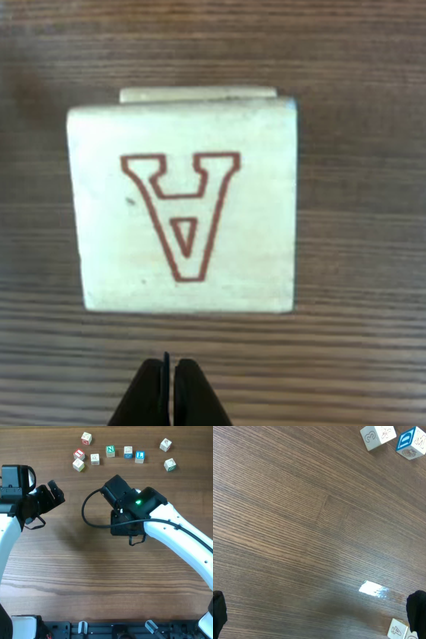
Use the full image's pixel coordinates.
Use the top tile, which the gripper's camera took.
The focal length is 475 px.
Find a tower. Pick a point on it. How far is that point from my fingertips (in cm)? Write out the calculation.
Where the fingertips would meet: pixel (169, 381), depth: about 9.5 cm
Tower: pixel (183, 209), depth: about 6.5 cm
Forward = object depth - fingertip depth = 6.5 - 9.5 = -3.0 cm
Right of the fingertips: about 0.2 cm
Down from the fingertips: about -3.5 cm
Total distance = sqrt(forward^2 + right^2 + down^2) = sqrt((-3.0)^2 + 0.2^2 + (-3.5)^2) = 4.6 cm
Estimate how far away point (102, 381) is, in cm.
24.5
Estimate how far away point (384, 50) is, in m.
0.195
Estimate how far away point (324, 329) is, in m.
0.228
